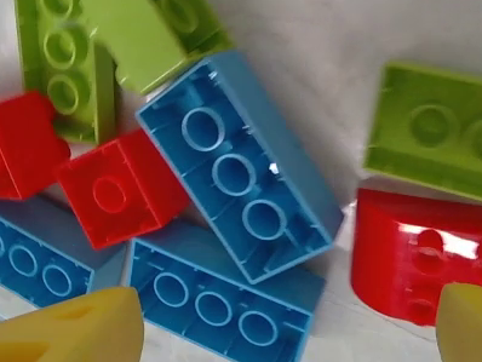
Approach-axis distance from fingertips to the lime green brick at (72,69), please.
3.5 in
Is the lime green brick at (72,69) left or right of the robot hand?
Left
